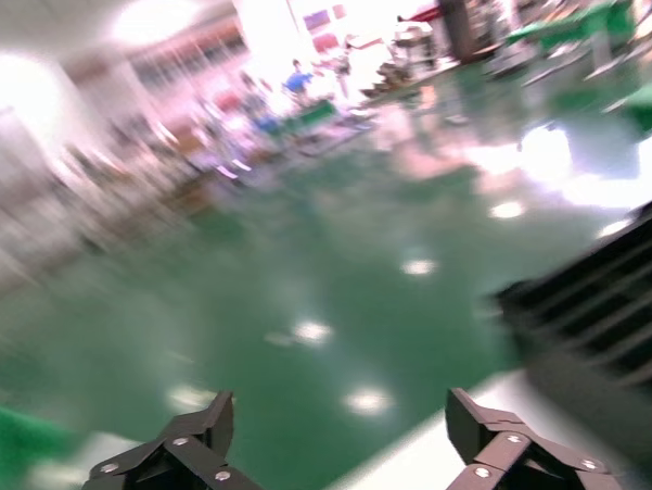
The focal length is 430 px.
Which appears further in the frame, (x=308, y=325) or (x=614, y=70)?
(x=614, y=70)

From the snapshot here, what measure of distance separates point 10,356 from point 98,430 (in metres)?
2.139

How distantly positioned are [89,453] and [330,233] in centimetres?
224.5

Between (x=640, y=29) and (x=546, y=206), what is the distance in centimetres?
349.6

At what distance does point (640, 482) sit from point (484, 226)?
2.428 m

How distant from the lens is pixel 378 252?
2992 mm

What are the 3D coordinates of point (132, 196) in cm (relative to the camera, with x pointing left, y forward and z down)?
(283.3, 621.7, -71.8)

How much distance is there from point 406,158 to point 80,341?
3585mm

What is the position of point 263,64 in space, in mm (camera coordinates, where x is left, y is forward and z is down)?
(980, 6570, -2810)

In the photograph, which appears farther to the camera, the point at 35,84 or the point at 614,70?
the point at 35,84

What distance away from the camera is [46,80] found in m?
5.730

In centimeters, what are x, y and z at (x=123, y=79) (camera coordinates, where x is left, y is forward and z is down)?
(293.4, 607.2, -238.6)

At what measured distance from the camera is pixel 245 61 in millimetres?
6477

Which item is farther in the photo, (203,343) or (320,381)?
(203,343)

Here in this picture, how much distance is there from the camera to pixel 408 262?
273.0cm

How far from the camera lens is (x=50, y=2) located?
18.365ft

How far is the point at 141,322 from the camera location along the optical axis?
3452 millimetres

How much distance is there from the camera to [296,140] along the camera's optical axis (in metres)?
6.472

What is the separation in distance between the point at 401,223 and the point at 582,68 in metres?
3.595

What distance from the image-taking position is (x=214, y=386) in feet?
7.675

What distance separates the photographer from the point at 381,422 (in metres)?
1.726

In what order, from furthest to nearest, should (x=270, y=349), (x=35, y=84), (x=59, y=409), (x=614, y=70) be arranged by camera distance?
(x=35, y=84) > (x=614, y=70) > (x=59, y=409) > (x=270, y=349)

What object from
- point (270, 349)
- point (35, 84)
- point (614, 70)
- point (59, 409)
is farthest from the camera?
point (35, 84)
